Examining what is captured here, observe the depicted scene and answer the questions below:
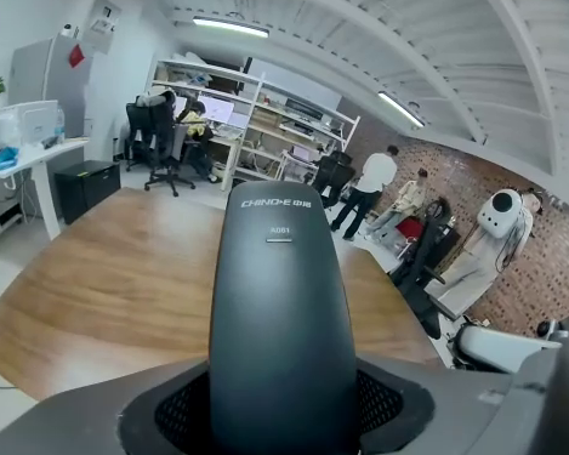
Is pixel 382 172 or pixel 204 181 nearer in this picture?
pixel 382 172

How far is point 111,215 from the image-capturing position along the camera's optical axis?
1.103ft

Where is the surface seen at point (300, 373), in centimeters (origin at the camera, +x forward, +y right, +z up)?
(7.2, 0.9, -7.0)

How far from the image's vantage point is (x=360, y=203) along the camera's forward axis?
2480 millimetres

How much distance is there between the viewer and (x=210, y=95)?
2.62 metres

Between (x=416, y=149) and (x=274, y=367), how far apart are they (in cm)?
471.5

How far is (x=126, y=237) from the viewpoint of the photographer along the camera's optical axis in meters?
0.31

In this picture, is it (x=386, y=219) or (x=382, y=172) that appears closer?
(x=382, y=172)

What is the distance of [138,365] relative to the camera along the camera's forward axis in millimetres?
141

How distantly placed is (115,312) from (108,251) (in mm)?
142

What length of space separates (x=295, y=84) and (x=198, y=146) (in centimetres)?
450.0

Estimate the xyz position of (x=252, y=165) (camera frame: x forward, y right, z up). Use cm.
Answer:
(340.6, -58.6, 118.7)

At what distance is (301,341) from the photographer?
76 mm

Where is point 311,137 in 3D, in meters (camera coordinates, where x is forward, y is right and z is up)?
(3.073, 0.471, 1.567)

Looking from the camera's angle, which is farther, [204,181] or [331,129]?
[331,129]

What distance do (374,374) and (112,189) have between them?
1764 millimetres

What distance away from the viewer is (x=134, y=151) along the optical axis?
86.98 inches

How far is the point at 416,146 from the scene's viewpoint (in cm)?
340.9

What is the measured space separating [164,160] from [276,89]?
225.8 cm

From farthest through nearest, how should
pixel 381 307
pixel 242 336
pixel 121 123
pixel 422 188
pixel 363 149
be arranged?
pixel 363 149
pixel 422 188
pixel 121 123
pixel 381 307
pixel 242 336

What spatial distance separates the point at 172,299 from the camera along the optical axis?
0.24 m

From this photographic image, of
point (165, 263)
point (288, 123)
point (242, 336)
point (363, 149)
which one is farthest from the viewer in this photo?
point (363, 149)

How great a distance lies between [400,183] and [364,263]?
3.91 meters
